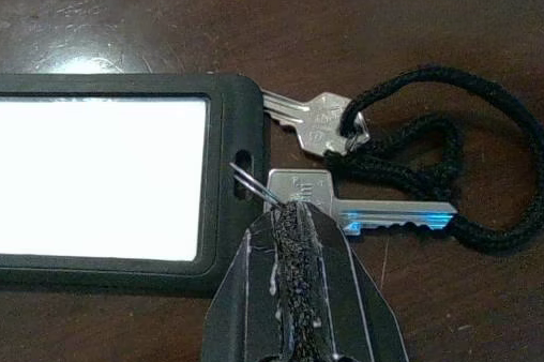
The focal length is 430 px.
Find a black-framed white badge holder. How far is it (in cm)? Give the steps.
Pixel: (78, 180)
Edges: (84, 282), (96, 75)
Span in pixels = √((96 - 84)² + (282 - 75)²) = 207 px
True span ≈ 6.4 cm
Distance = focal length × true span / span in pixels = 430 × 6.4 / 207 = 13.3 cm
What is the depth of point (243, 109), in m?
0.131
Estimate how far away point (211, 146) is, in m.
0.127
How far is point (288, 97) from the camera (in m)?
0.134
